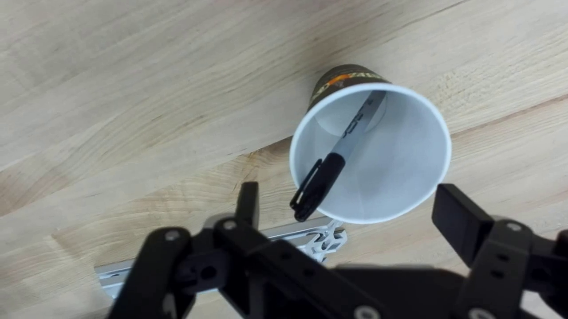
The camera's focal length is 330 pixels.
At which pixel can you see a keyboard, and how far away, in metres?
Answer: not found
Distance between pixel (523, 150) and pixel (128, 164) please
[metres]
Answer: about 0.367m
Where in the image do you see a marker, and how far from the camera (in metres)?
Answer: (326, 177), 0.195m
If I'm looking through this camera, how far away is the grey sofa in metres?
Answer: not in frame
how far away is pixel (283, 194) from the camera in this shot
[metres]
Answer: about 0.327m
